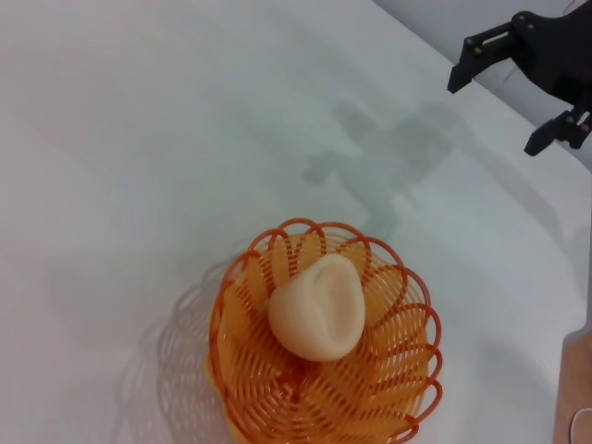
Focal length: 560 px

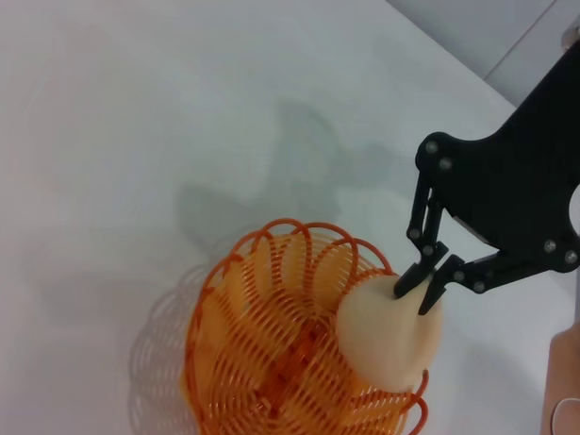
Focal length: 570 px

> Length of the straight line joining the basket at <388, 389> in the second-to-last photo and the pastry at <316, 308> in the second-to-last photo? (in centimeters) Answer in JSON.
{"result_cm": 6.6}
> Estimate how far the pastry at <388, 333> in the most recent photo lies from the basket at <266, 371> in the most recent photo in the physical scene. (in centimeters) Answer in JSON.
{"result_cm": 8.7}
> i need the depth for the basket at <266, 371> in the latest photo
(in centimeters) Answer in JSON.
{"result_cm": 32.4}
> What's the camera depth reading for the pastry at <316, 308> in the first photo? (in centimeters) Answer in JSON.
{"result_cm": 32.7}
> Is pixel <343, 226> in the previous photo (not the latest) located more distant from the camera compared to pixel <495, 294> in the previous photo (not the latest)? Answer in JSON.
{"result": false}
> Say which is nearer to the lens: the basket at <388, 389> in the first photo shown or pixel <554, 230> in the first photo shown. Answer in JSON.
{"result": "basket at <388, 389> in the first photo shown"}
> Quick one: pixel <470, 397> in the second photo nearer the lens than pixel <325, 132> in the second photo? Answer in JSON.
{"result": true}
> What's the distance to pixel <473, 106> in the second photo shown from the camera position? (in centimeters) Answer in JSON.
{"result_cm": 65.2}
